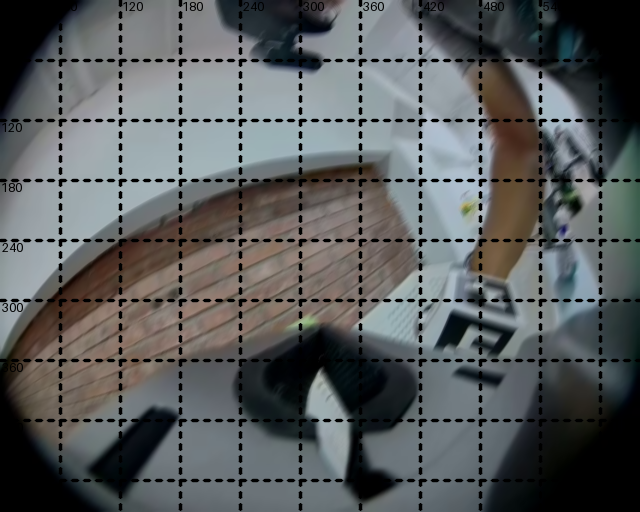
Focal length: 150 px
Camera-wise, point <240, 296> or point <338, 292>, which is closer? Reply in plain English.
point <240, 296>
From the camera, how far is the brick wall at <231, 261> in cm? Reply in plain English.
Estimated at 43.1 centimeters.
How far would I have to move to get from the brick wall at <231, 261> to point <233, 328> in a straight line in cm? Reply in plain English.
roughly 20.6 centimeters
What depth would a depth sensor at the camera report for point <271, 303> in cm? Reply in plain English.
I'd say 45.3 centimeters.
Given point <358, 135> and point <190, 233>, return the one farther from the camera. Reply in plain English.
Point <358, 135> is the more distant one.
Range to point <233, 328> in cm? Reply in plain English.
Approximately 39.1 centimeters.
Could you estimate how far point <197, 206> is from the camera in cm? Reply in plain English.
Point <197, 206> sits about 41.2 centimeters away.
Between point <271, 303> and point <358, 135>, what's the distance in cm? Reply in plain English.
Approximately 78.1 centimeters.
